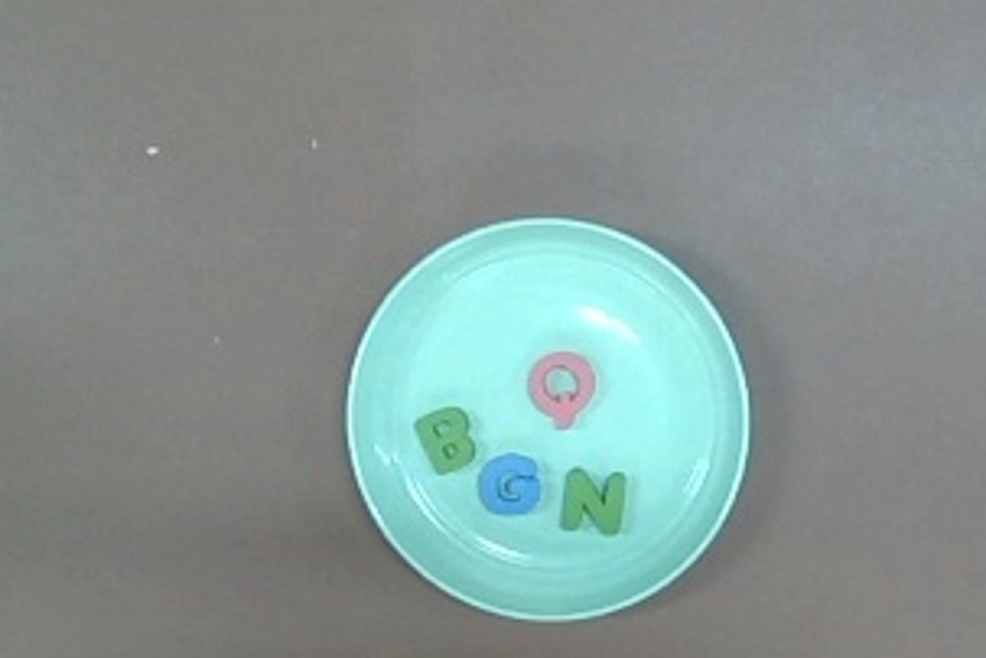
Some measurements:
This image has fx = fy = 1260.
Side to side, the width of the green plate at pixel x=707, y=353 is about twenty centimetres.
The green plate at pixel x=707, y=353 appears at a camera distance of sixty-two centimetres.
